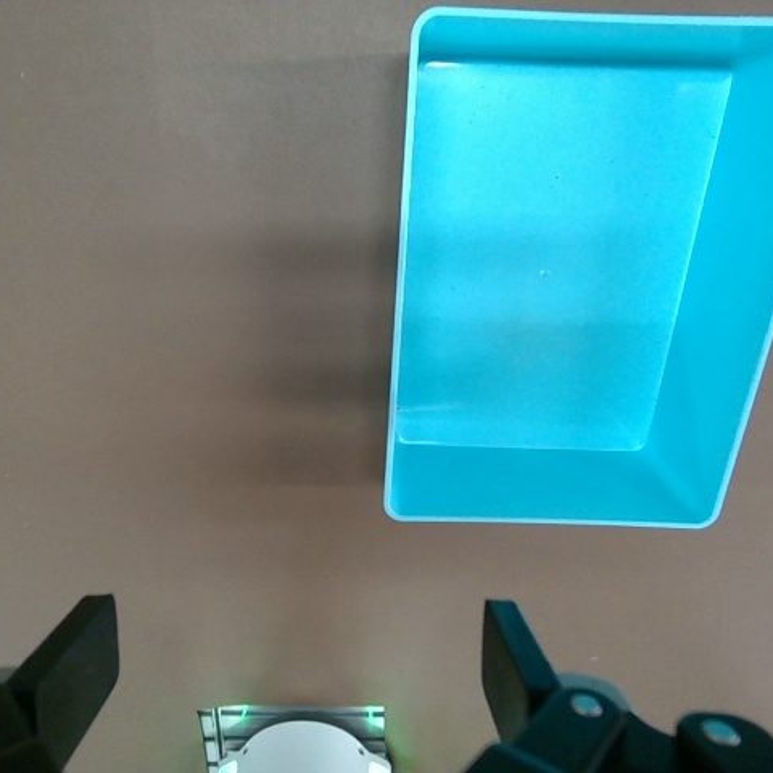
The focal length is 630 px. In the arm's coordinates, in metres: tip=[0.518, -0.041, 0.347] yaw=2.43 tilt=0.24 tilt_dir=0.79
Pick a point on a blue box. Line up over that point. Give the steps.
Blue box: at (754, 290)
Where the gripper would land: (335, 309)
Error right in the picture ≈ 0.276 m
Error up in the picture ≈ 0.029 m
Picture right, in the arm's axes = (cos(yaw), sin(yaw)) = (cos(2.43), sin(2.43)) = (-0.757, 0.653)
Picture up, in the arm's axes = (-sin(yaw), cos(yaw)) = (-0.653, -0.757)
Move = error right × picture right + error up × picture up = 0.276 × (-0.757, 0.653) + 0.029 × (-0.653, -0.757) = (-0.228, 0.158) m
New position = tip + move = (0.518, -0.041) + (-0.228, 0.158) = (0.290, 0.117) m
Length of the move = √((-0.228)² + 0.158²) = 0.277 m
Lined up already (within 0.02 m)? 0.277 ≥ 0.02, so no
